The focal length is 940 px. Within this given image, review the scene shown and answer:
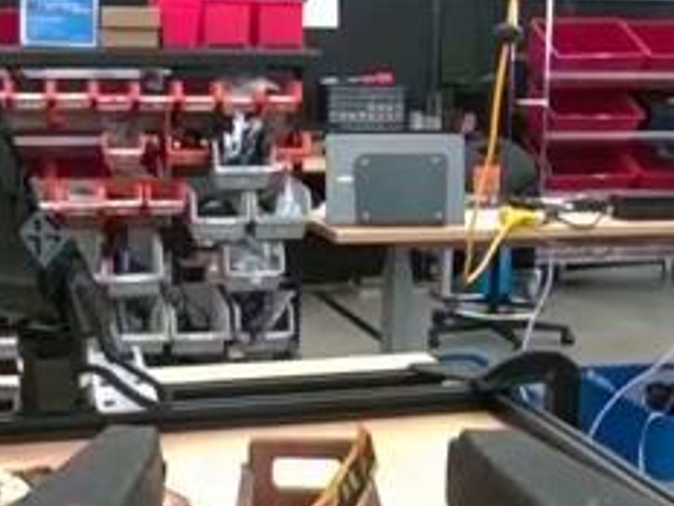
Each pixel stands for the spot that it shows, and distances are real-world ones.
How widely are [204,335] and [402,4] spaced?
89.04 inches

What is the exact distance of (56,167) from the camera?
7.451 feet

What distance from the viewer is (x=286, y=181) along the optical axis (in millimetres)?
2959

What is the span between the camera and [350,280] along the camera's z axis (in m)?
4.93

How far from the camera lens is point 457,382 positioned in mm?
860

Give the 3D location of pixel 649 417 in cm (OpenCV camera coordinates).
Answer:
(95.2, 51.3, 304.3)

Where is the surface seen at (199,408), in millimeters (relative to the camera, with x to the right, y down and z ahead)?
(-119, 132, 789)

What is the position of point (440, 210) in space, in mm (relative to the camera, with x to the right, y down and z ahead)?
(268, -111, 2620)

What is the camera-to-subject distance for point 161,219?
3.09 m

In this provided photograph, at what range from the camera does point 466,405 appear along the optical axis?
829mm

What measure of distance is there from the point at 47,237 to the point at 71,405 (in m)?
0.14

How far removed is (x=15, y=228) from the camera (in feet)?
2.12

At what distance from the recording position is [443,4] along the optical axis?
4.78 m

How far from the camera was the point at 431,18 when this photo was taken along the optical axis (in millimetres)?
4766
